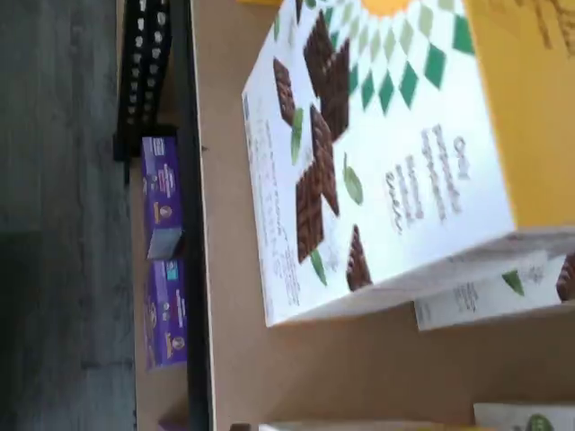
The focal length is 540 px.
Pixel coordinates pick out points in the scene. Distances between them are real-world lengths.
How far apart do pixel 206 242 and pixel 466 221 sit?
191 mm

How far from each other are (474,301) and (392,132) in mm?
144

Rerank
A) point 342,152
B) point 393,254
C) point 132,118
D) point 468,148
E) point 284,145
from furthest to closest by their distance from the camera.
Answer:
1. point 132,118
2. point 284,145
3. point 342,152
4. point 393,254
5. point 468,148

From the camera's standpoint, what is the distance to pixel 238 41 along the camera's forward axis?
13.39 inches

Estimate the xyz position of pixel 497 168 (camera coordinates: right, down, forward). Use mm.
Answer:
(44, -13, 119)

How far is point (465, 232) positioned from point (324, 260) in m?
0.085

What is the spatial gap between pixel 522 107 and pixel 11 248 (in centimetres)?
97.5

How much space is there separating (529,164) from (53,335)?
0.939 m

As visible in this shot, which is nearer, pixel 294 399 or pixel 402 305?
pixel 294 399

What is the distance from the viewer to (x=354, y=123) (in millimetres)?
181

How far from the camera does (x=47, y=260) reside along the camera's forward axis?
0.948 meters

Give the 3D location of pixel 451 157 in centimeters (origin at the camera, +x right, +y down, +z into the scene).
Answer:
(3.8, -1.7, 13.4)

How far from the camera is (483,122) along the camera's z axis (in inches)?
4.84

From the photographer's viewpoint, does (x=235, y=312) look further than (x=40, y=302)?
No

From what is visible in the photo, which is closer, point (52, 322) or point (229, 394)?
point (229, 394)

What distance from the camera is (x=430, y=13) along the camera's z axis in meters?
0.141

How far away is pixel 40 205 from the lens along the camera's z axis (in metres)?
0.972

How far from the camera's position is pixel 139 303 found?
36.16 inches

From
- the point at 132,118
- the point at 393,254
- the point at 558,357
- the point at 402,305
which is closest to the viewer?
the point at 393,254

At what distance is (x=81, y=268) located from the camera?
96.2 cm

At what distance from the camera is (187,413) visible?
87.8cm

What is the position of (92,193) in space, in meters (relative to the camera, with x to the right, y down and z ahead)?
(-0.375, -0.059, 1.008)

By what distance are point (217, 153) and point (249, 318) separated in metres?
0.096
